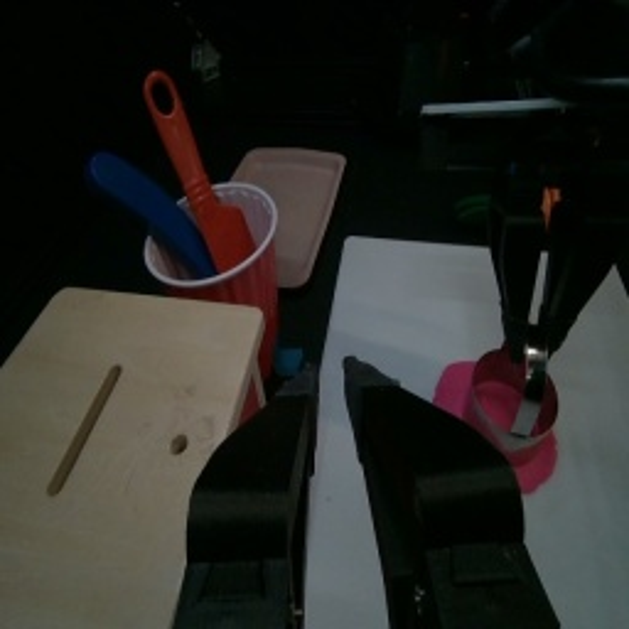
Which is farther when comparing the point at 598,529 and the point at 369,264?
the point at 369,264

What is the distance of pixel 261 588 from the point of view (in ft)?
0.223

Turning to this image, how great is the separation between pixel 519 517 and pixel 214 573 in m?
0.057

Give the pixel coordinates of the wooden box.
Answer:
(138, 394)

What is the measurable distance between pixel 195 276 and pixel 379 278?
0.595 feet

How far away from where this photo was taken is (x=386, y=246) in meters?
0.413

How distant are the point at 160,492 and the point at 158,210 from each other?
0.159 metres

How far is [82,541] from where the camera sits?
0.521ft

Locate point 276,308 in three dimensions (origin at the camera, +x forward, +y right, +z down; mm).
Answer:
(307, -33, -7)

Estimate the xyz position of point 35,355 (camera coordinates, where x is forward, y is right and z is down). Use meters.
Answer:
(0.220, -0.163, 0.015)

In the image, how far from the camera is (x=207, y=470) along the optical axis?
78 millimetres

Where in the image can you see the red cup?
(259, 308)

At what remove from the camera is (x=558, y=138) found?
7.31 inches

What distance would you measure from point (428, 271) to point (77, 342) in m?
0.305

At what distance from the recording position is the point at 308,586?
0.241m

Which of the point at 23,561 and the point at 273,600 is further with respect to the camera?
the point at 23,561

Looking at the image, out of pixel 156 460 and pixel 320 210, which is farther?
pixel 320 210

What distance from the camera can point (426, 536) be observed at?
7.2cm

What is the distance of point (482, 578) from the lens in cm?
6.8
